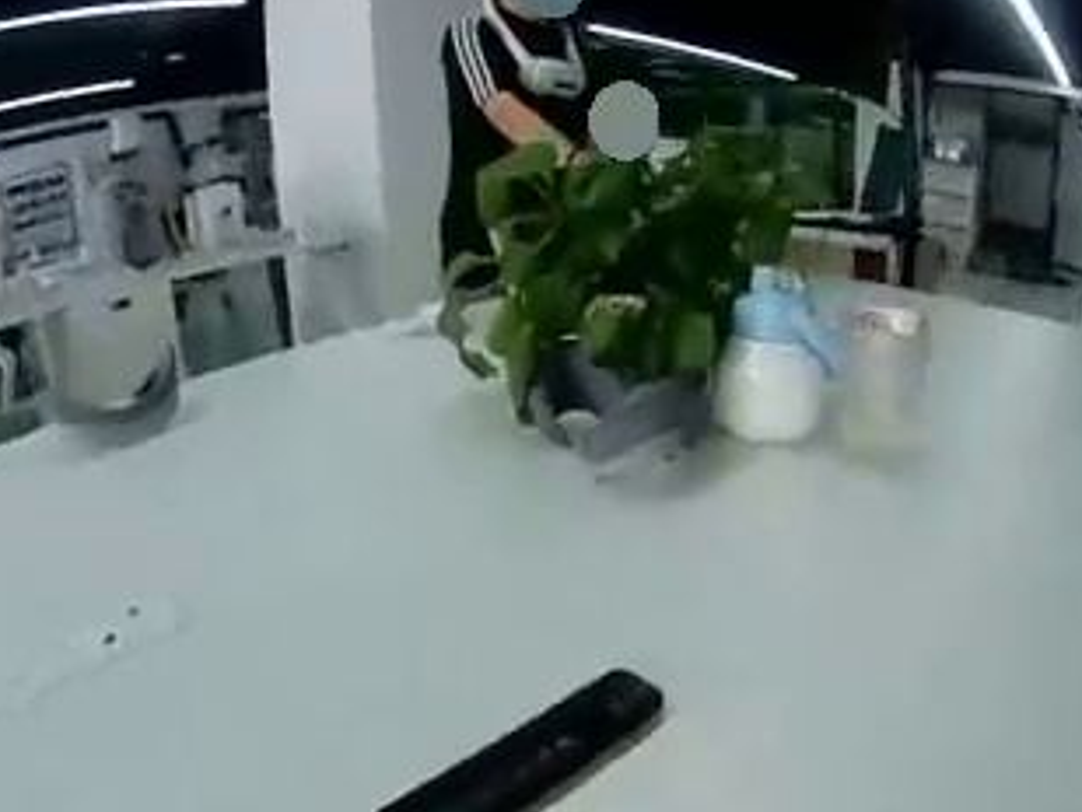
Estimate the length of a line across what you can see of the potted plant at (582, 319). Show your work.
Real size ≈ 27.5 cm
Opposite edges: (535, 425), (656, 156)
Apparent size = sqrt((656 - 535)^2 + (425 - 156)^2) = 295 px
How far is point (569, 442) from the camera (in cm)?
66.3
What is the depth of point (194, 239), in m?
2.564
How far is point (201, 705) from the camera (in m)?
0.380
